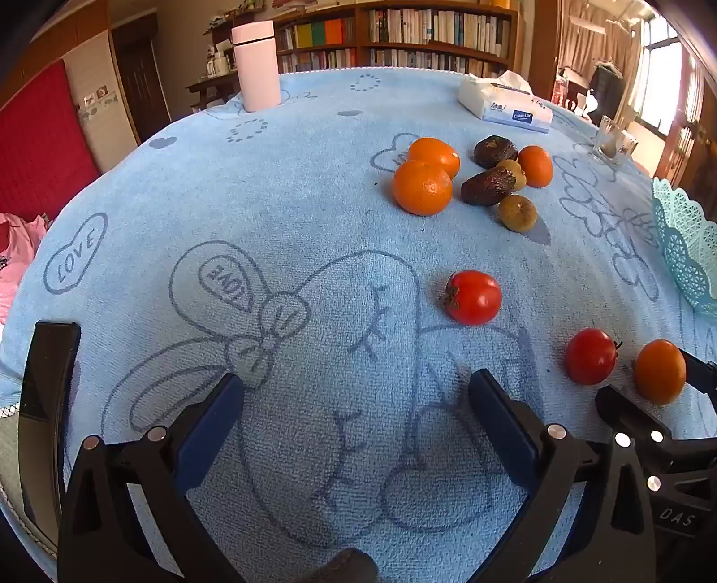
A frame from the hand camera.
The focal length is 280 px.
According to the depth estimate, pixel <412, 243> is 15.8 centimetres from the camera.
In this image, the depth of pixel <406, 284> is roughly 14.0 centimetres.
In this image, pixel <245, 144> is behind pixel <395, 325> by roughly 11.6 centimetres.
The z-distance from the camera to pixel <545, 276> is 14.1 centimetres.
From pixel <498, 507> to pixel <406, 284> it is 11.5 centimetres.
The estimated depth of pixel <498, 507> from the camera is 7.3 centimetres.
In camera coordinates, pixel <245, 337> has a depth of 12.3 centimetres.
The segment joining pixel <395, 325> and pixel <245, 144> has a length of 24.6 centimetres.
